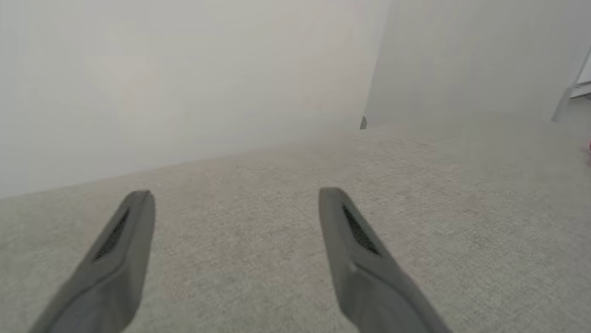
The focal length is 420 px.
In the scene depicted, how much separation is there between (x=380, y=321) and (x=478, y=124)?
1.433 ft

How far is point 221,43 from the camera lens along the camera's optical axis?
18.13 inches

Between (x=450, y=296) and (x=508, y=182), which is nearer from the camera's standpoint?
(x=450, y=296)

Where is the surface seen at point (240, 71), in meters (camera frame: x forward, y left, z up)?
(0.496, 0.067, 0.117)

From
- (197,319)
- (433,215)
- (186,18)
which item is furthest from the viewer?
(186,18)

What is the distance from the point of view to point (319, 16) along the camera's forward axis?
532 millimetres

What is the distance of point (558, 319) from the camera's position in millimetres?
216

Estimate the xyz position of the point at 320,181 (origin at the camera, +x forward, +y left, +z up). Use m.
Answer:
(0.309, -0.018, -0.010)

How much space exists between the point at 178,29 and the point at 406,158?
263mm

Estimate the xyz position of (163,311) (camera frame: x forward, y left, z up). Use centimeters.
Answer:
(18.4, 5.9, -6.4)

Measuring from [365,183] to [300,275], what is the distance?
11.7cm

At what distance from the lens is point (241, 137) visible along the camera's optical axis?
546 mm

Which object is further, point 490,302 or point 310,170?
point 310,170

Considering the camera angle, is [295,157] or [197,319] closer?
[197,319]

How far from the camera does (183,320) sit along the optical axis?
7.12 inches

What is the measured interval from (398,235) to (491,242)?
0.185 ft

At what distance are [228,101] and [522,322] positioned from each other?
381 millimetres

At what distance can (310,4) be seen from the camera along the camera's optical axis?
0.513 m

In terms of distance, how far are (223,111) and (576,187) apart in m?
0.357

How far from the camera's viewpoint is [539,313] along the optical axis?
219 mm

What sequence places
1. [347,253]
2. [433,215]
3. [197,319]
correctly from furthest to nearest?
[433,215]
[197,319]
[347,253]

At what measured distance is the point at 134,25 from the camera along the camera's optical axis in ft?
1.278

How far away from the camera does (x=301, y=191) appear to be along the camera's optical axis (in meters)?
0.292
